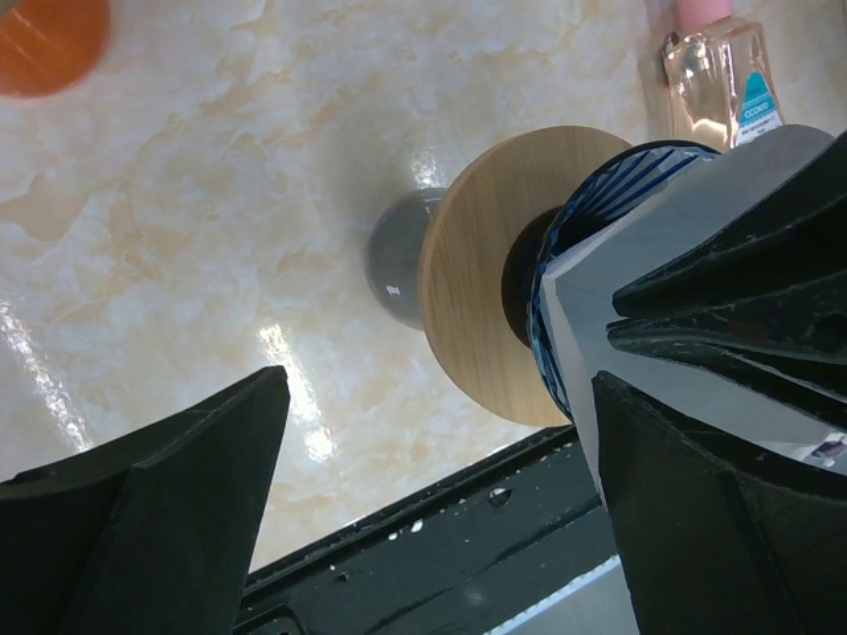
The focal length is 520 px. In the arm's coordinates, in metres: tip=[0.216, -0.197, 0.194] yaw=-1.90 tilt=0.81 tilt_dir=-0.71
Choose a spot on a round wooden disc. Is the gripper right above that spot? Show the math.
Round wooden disc: at (527, 175)
Going straight down, the gripper lands at: (330, 313)
Error right in the image ≈ 0.050 m
Error up in the image ≈ 0.066 m
Image right, in the arm's axes = (cos(yaw), sin(yaw)) = (cos(-1.90), sin(-1.90)) = (-0.323, -0.946)
Image up, in the arm's axes = (-sin(yaw), cos(yaw)) = (0.946, -0.323)
Move = error right × image right + error up × image up = 0.050 × (-0.323, -0.946) + 0.066 × (0.946, -0.323) = (0.046, -0.069) m
Target = tip + move = (0.216, -0.197) + (0.046, -0.069) = (0.262, -0.266) m
Distance to move = √(0.046² + (-0.069)²) = 0.083 m
Lined up (within 0.02 m)? 0.083 ≥ 0.02, so no
